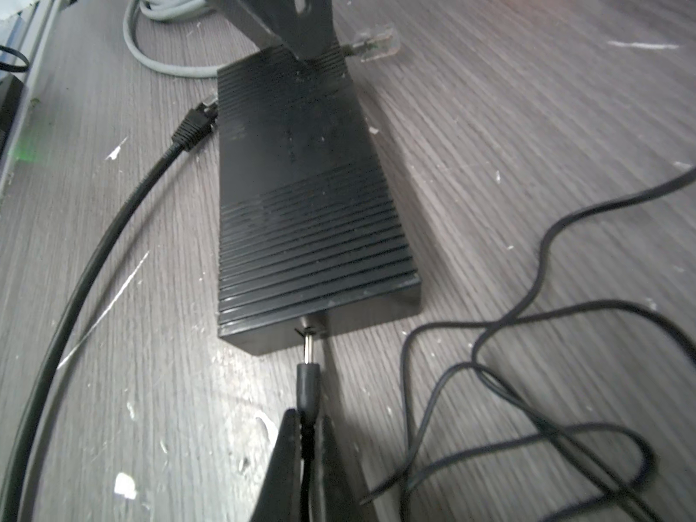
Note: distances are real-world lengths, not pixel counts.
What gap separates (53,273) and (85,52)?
250 millimetres

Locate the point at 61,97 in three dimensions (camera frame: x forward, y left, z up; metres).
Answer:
(0.240, 0.260, 0.140)

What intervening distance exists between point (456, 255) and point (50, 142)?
1.021ft

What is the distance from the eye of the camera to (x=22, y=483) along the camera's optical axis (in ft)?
0.34

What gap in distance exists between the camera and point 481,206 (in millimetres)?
123

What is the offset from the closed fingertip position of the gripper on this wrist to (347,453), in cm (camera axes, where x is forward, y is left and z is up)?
(0.2, -1.1, -0.7)

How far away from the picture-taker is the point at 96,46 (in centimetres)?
26.7

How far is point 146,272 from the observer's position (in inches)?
5.55

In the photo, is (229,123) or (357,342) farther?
(229,123)

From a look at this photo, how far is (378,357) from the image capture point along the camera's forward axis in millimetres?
106

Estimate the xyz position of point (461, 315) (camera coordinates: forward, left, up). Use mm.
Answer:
(107, -39, -18)

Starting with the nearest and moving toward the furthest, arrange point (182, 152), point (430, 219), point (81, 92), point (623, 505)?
point (623, 505), point (430, 219), point (182, 152), point (81, 92)

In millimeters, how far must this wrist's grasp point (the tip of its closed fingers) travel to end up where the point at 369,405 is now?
20

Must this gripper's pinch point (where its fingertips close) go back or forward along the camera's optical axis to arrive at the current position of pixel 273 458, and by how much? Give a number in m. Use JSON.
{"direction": "back", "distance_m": 0.026}

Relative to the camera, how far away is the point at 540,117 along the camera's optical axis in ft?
0.44

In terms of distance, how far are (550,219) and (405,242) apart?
0.06 metres

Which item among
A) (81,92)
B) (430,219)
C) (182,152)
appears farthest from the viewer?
(81,92)

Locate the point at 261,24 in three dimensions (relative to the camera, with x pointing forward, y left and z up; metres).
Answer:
(0.114, 0.035, 0.088)

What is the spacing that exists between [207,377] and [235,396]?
0.61 inches

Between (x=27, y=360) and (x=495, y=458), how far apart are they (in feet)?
0.69

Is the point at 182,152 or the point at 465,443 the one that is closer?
the point at 465,443

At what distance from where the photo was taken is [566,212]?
4.57 inches

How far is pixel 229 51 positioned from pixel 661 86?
24.1 cm

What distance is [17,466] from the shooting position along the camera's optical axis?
105 millimetres

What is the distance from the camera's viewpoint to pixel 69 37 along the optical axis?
292 mm

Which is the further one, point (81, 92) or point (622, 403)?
point (81, 92)

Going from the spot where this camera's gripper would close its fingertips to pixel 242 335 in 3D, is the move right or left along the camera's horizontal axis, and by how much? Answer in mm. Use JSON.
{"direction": "left", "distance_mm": 24}
